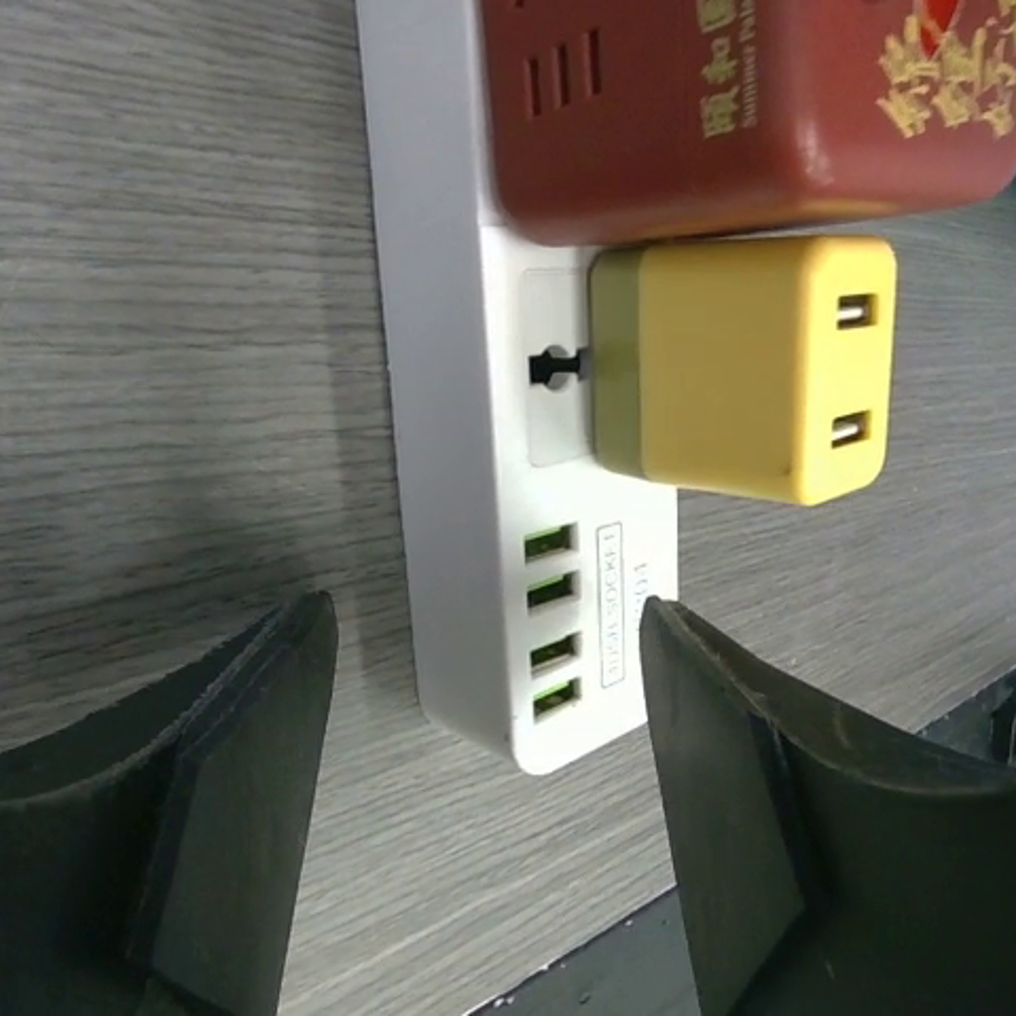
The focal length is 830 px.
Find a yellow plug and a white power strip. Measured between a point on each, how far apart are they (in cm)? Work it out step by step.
Yellow plug: pixel (739, 350), depth ~ 12.5 cm
White power strip: pixel (523, 636), depth ~ 15.2 cm
Gap in the image plane ~ 5.7 cm
Depth gap = 15.2 - 12.5 = 2.7 cm
Total distance = sqrt(gap in the image plane**2 + depth gap**2) = sqrt(5.7**2 + 2.7**2) = 6.3 cm
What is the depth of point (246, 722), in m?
0.096
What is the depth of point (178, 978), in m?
0.077
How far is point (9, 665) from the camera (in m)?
0.125
